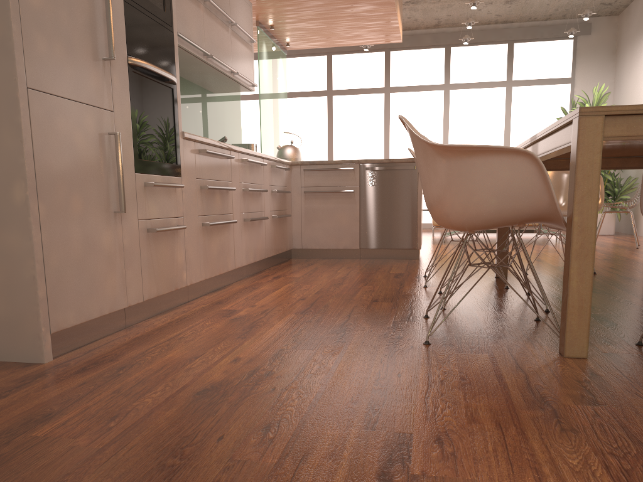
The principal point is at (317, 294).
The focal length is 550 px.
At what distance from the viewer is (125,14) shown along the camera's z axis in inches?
91.4

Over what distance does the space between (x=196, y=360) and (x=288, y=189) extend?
133 inches

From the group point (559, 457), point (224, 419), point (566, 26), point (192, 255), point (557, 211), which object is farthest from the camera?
point (566, 26)

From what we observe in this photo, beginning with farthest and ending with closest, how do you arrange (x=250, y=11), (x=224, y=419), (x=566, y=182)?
(x=250, y=11)
(x=566, y=182)
(x=224, y=419)

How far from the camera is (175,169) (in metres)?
2.81

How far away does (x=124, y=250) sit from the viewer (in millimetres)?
2352

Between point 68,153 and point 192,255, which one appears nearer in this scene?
point 68,153

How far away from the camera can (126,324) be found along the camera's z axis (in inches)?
94.7

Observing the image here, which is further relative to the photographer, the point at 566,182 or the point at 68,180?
the point at 566,182

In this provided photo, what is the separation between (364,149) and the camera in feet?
32.6

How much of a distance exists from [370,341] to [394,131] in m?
8.34

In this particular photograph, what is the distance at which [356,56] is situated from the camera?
31.9 feet

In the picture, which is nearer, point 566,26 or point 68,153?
point 68,153

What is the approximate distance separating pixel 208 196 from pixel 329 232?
205cm

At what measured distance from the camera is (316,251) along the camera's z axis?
17.1ft

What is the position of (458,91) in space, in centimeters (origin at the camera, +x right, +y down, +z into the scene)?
(242, -347, 948)

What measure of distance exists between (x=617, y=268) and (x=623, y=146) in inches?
66.6

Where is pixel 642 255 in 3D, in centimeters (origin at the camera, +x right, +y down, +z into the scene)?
(303, -37, 516)

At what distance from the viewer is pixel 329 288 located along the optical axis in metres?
3.42

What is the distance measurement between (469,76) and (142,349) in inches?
352

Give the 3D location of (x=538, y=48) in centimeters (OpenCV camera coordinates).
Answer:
(364, -407, 913)

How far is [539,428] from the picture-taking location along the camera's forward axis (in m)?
1.30

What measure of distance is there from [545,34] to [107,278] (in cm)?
920
